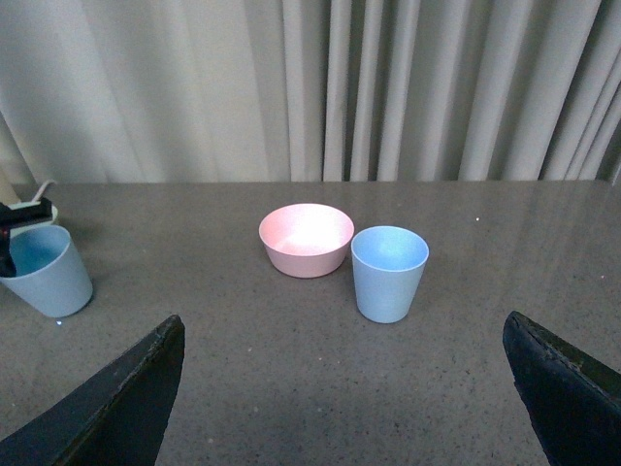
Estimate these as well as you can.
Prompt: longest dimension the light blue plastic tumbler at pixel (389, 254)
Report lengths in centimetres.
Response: I'd put the light blue plastic tumbler at pixel (389, 254) at 10.3 centimeters.

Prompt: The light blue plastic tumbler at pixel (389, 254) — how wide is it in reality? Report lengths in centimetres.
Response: About 6.6 centimeters, judging by the image.

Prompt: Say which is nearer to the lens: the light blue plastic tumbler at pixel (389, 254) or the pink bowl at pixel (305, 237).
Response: the light blue plastic tumbler

